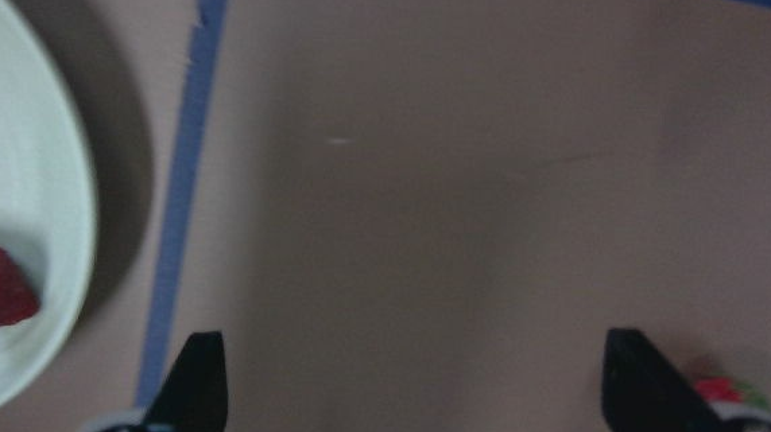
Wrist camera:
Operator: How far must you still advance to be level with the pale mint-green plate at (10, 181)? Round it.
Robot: About 7 centimeters.
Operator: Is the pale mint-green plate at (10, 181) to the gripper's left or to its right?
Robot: I'm going with left.
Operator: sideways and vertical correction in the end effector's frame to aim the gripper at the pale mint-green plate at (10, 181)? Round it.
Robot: It's 14 centimeters left and 3 centimeters up.
